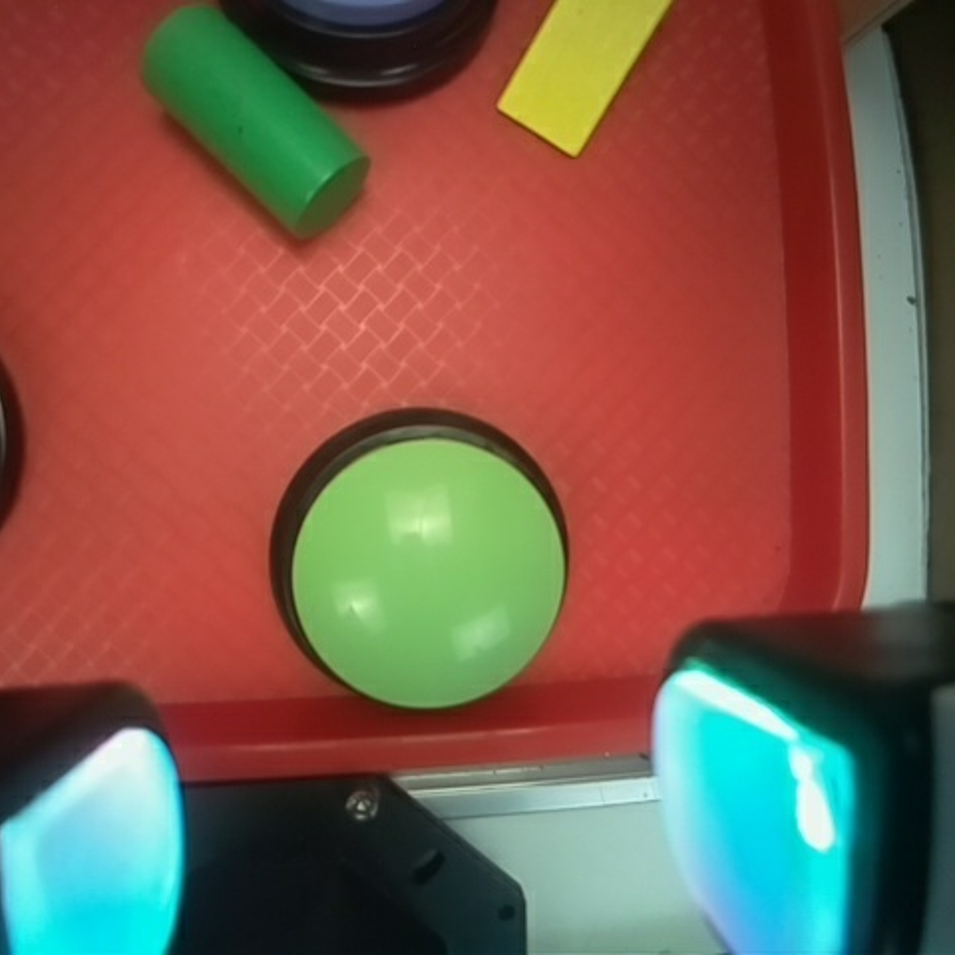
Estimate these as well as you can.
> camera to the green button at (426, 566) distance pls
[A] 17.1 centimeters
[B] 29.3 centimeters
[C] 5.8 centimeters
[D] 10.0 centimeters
A
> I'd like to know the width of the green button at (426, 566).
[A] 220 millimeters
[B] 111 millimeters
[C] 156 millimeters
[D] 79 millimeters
D
